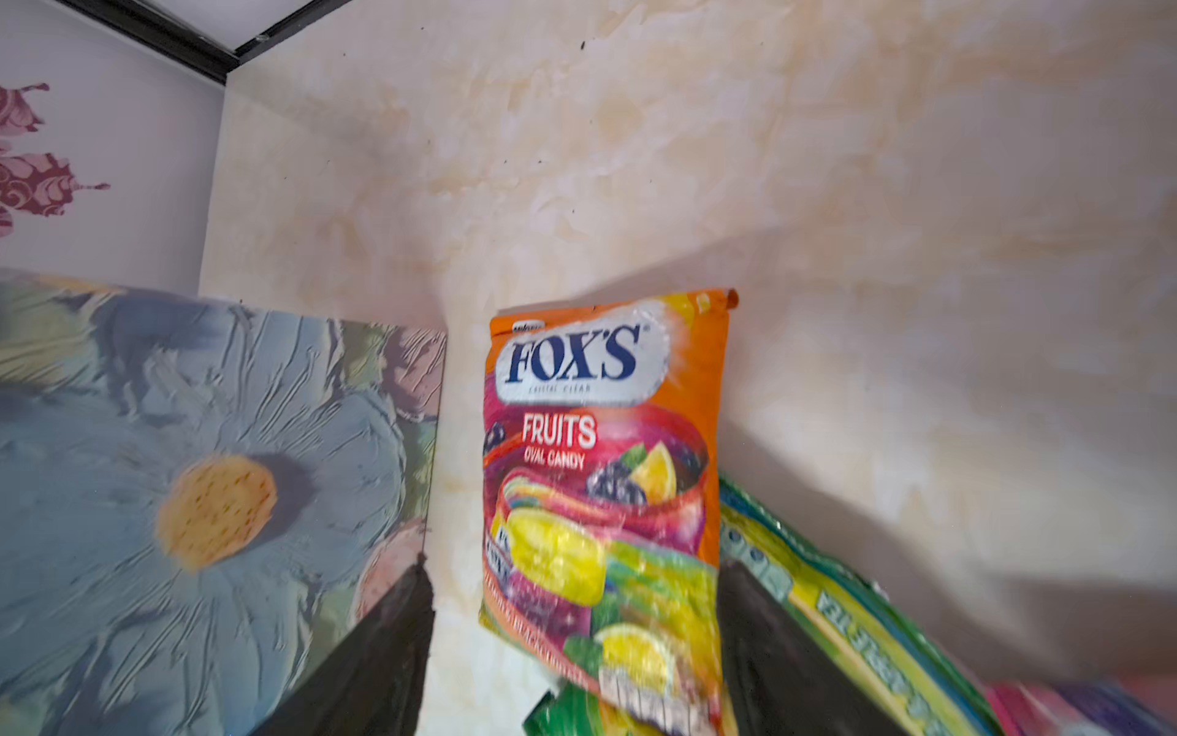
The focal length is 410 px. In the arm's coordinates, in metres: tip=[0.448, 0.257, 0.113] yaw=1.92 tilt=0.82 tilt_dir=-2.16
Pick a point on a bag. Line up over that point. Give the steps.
Bag: at (602, 379)
Going straight down, the gripper lands at: (649, 534)
Error right in the image ≈ -0.017 m
Error up in the image ≈ 0.049 m
Image right, in the arm's axes = (cos(yaw), sin(yaw)) = (cos(1.92), sin(1.92)) = (-0.342, 0.940)
Image up, in the arm's axes = (-sin(yaw), cos(yaw)) = (-0.940, -0.342)
Move = error right × image right + error up × image up = -0.017 × (-0.342, 0.940) + 0.049 × (-0.940, -0.342) = (-0.040, -0.033) m
Goal = tip + move = (0.448, 0.257) + (-0.040, -0.033) = (0.408, 0.224) m
Distance to move = √((-0.040)² + (-0.033)²) = 0.052 m
Lined up to begin with (within 0.02 m)? 0.052 ≥ 0.02, so no
